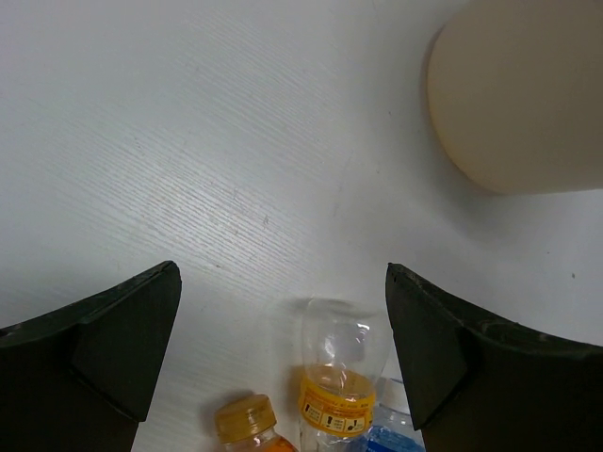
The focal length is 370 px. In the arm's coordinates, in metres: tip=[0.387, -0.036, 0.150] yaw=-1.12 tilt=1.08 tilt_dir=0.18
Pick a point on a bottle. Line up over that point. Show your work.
Bottle: pixel (346, 334)
Spot straight below the gripper: (204, 273)
Error right in the picture ≈ 0.119 m
Error up in the picture ≈ -0.050 m
Picture right, in the arm's axes = (cos(yaw), sin(yaw)) = (cos(-1.12), sin(-1.12)) = (0.436, -0.900)
Picture up, in the arm's axes = (-sin(yaw), cos(yaw)) = (0.900, 0.436)
Move = error right × picture right + error up × picture up = 0.119 × (0.436, -0.900) + (-0.050) × (0.900, 0.436) = (0.007, -0.129) m
Goal = tip + move = (0.387, -0.036) + (0.007, -0.129) = (0.394, -0.165) m
Distance to move = √(0.007² + (-0.129)²) = 0.129 m
Already lined up (within 0.02 m)? 0.129 ≥ 0.02, so no
